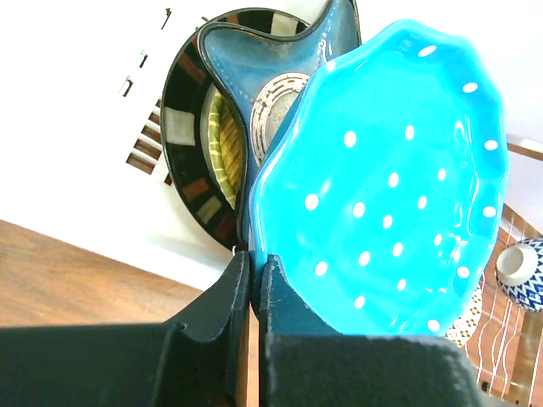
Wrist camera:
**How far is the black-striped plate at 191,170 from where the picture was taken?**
0.247 m

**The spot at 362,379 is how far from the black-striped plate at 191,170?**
0.232 m

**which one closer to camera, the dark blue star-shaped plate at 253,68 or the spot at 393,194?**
the spot at 393,194

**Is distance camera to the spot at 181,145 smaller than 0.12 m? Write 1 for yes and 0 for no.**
0

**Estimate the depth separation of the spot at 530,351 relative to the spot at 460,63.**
0.373 m

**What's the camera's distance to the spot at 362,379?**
0.030 m

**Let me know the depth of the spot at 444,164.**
0.207 m

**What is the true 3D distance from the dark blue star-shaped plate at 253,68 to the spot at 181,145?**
0.077 m

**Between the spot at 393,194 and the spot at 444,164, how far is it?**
0.049 m

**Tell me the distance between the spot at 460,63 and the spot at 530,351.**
0.590 m

